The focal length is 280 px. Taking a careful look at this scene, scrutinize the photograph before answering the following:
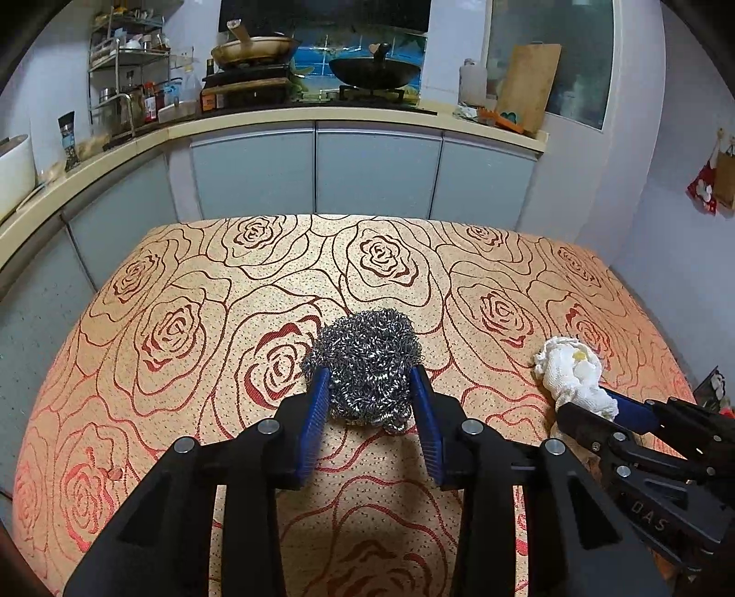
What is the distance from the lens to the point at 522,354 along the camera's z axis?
18.4 centimetres

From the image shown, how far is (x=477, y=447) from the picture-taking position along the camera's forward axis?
0.215 ft

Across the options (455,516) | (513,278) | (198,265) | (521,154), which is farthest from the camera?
(521,154)

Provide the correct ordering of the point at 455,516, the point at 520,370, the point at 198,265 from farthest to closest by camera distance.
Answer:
the point at 198,265 → the point at 520,370 → the point at 455,516

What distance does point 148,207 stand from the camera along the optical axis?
529 millimetres

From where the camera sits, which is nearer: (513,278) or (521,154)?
(513,278)

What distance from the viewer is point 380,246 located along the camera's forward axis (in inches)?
10.81

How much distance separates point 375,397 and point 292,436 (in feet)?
0.138

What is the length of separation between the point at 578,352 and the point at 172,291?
32.3 centimetres

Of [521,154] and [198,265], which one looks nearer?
[198,265]

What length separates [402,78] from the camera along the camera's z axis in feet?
2.373

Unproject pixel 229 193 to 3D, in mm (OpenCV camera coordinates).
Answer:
(-398, -325, 707)

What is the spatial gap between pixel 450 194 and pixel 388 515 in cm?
88.3

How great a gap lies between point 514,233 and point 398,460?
315mm

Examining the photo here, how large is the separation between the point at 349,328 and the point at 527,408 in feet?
0.414

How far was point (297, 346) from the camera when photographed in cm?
17.7

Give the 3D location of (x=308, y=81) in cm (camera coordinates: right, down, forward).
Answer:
(-25.5, -96.0, 91.7)

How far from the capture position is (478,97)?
3.111ft

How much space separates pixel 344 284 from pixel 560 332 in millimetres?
190

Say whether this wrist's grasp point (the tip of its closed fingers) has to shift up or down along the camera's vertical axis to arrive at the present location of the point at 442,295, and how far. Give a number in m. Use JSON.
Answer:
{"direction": "up", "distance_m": 0.042}

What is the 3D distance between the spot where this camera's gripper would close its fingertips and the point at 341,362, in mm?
22

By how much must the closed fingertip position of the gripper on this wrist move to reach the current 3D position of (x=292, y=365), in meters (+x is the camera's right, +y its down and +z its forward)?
(-0.045, 0.002, 0.035)

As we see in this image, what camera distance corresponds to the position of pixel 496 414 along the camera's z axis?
0.486 feet

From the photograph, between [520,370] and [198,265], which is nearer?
[520,370]

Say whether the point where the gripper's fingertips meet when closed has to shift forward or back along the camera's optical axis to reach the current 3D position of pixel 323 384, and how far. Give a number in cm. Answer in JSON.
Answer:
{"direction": "back", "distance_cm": 2.9}

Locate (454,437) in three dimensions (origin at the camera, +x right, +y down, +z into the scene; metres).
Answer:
(0.025, 0.038, 0.072)
